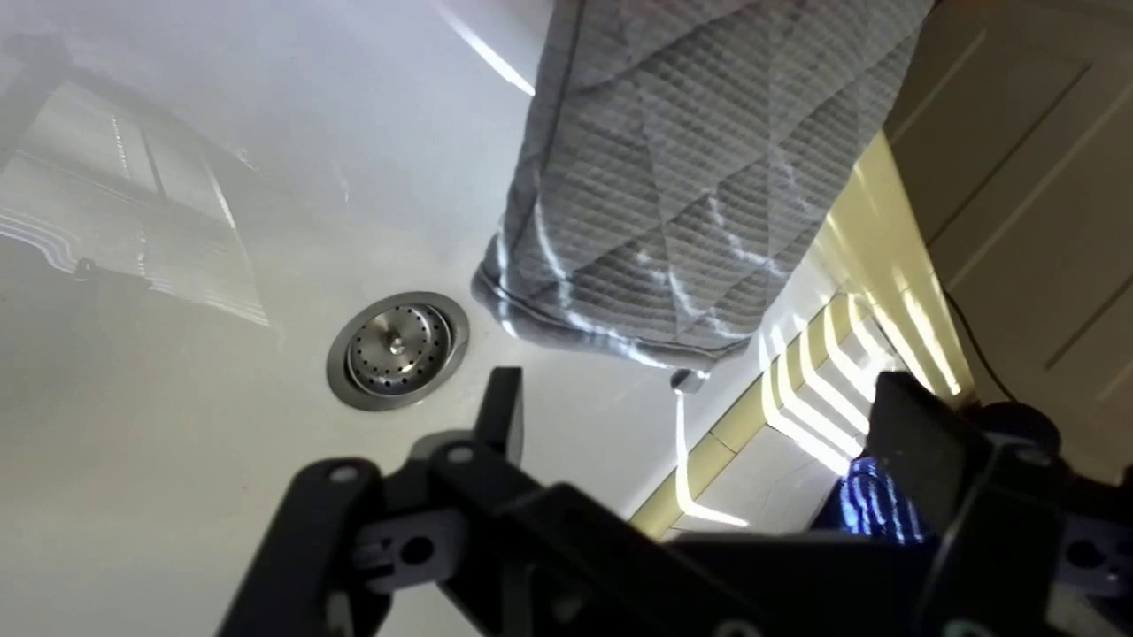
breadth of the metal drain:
110mm
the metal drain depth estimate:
491mm
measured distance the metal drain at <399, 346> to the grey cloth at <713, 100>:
358mm
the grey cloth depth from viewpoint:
187mm
